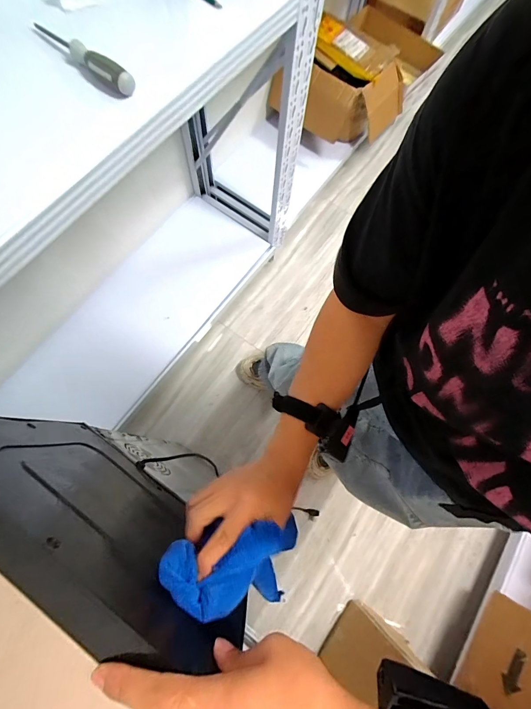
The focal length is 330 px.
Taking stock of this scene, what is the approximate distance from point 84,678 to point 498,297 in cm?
36.1

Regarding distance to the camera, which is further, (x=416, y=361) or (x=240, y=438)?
(x=240, y=438)

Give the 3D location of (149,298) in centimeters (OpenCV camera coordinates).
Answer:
(-42.1, -20.4, 121.5)

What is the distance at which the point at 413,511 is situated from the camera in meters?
0.658

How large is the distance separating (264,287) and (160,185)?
0.534m

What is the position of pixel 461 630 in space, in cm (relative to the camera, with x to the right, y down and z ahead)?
(63.3, 88.9, 108.9)

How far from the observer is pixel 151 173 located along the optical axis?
108.2 cm

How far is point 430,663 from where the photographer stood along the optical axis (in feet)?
3.398

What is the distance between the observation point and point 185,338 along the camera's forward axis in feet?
4.280

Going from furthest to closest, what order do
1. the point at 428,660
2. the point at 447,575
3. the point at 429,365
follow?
the point at 447,575 > the point at 428,660 > the point at 429,365

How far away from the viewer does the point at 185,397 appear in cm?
126.8

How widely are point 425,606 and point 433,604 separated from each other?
0.027m

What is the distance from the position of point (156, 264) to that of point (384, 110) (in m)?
1.167

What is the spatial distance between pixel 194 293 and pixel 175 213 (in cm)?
30.7

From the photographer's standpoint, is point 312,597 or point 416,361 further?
point 312,597

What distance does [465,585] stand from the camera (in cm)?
114.4

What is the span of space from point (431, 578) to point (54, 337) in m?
1.473

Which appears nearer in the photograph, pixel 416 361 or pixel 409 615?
pixel 416 361

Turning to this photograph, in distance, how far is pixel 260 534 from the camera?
32.6 centimetres

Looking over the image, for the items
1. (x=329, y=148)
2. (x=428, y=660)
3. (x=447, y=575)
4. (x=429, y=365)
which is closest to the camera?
(x=429, y=365)

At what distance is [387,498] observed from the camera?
769 millimetres

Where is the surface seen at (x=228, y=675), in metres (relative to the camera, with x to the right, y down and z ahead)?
(-0.023, 0.198, 0.211)

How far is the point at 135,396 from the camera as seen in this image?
1.200m
